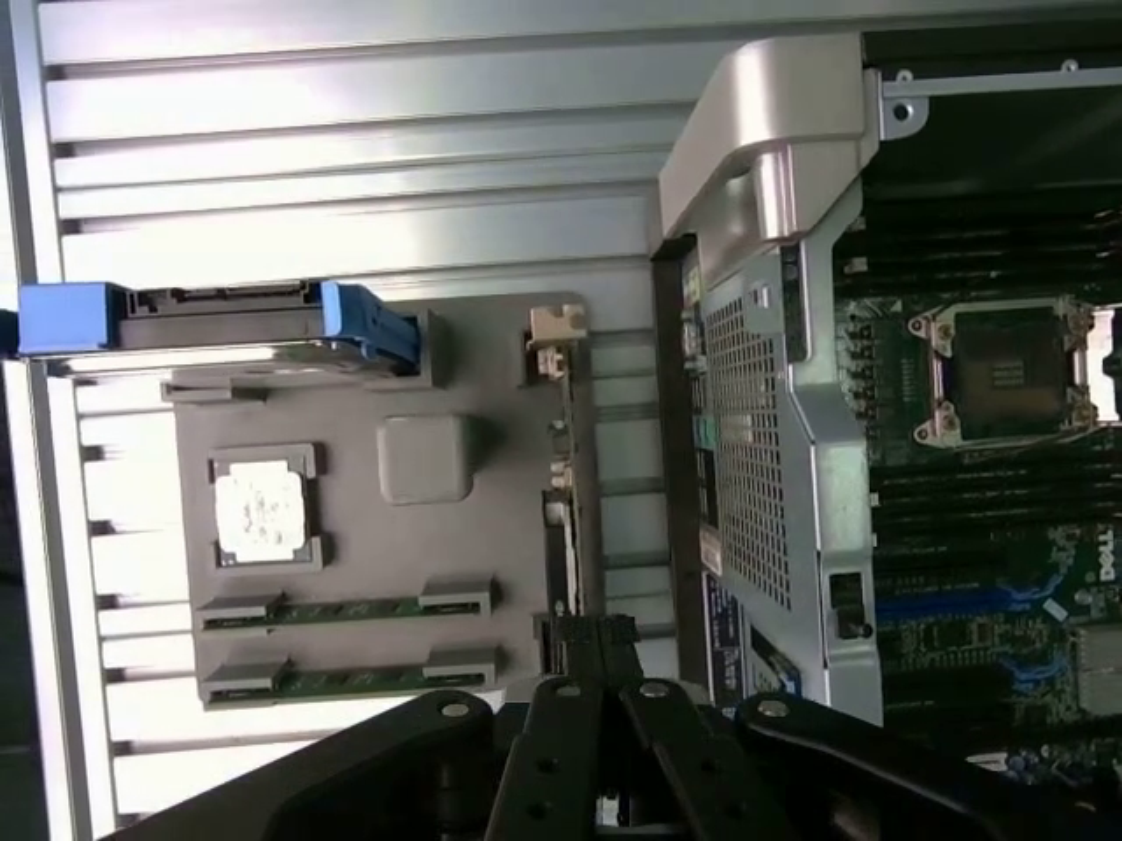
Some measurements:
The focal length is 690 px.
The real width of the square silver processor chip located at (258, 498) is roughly forty-five millimetres.
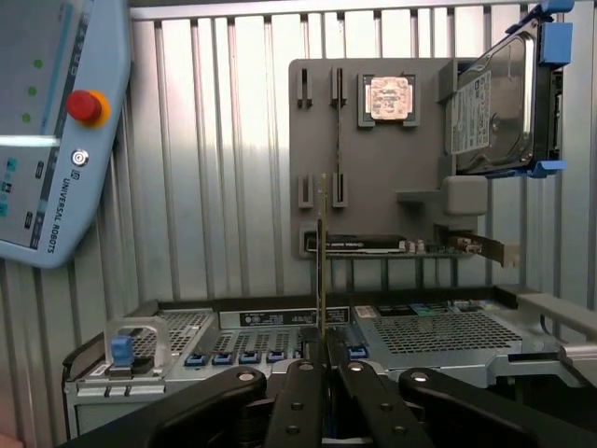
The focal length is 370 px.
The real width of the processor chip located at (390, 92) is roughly forty-seven millimetres.
